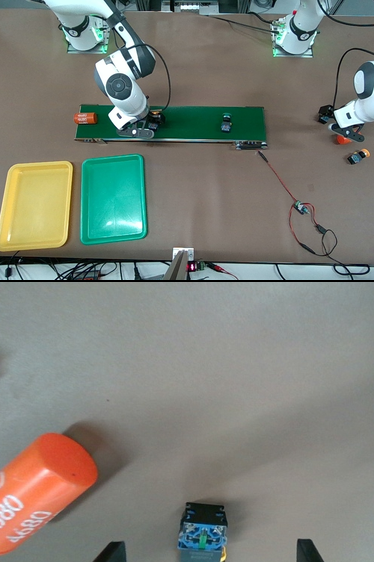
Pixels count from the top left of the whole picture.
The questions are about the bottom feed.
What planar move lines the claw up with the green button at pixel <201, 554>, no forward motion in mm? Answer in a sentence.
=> Depth aside, aligning with the green button at pixel <201, 554> needs a move of 13 millimetres left and 32 millimetres down.
